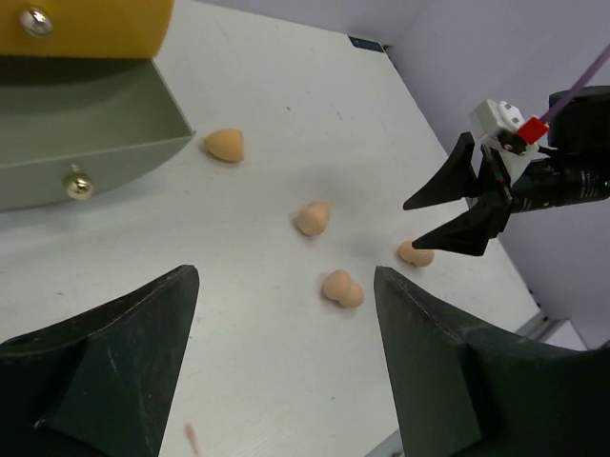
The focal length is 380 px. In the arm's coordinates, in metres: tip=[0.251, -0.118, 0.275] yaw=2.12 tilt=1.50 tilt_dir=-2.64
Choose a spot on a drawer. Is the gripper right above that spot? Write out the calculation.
Drawer: at (91, 124)
Where the gripper would land: (158, 390)
Error right in the image ≈ -0.128 m
Error up in the image ≈ 0.241 m
Image right, in the arm's axes = (cos(yaw), sin(yaw)) = (cos(2.12), sin(2.12)) = (-0.522, 0.853)
Image up, in the arm's axes = (-sin(yaw), cos(yaw)) = (-0.853, -0.522)
Move = error right · image right + error up · image up = -0.128 · (-0.522, 0.853) + 0.241 · (-0.853, -0.522) = (-0.139, -0.235) m
Goal = tip + move = (0.251, -0.118) + (-0.139, -0.235) = (0.112, -0.353) m
Distance to move = √((-0.139)² + (-0.235)²) = 0.273 m
Lined up (within 0.02 m)? 0.273 ≥ 0.02, so no
